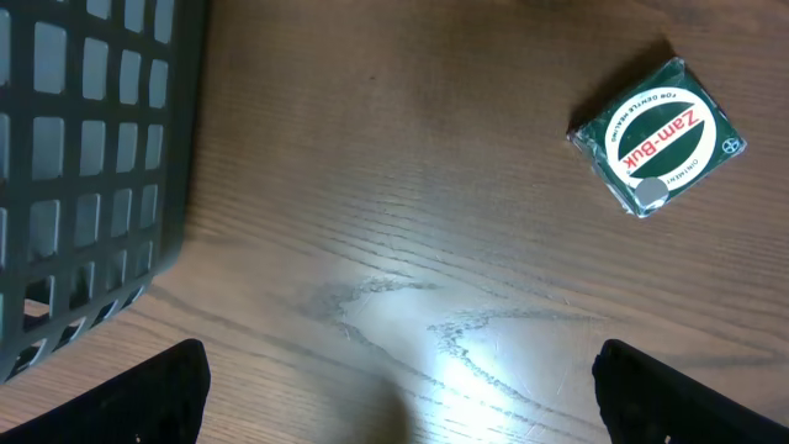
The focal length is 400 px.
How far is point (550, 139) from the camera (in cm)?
24.7
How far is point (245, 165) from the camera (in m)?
0.284
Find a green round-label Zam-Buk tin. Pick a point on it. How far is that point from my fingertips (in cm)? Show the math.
Where the fingertips would meet: pixel (393, 364), depth ≈ 9.5 cm
Green round-label Zam-Buk tin: pixel (661, 137), depth ≈ 21.4 cm
Forward = object depth - fingertip depth = 21.4 - 9.5 = 11.9 cm
Right of the fingertips ≈ 14.3 cm
Down from the fingertips ≈ -8.0 cm
Straight-line distance = √(forward² + right² + down²) = √(11.9² + 14.3² + (-8.0)²) = 20.3 cm
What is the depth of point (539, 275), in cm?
26.2
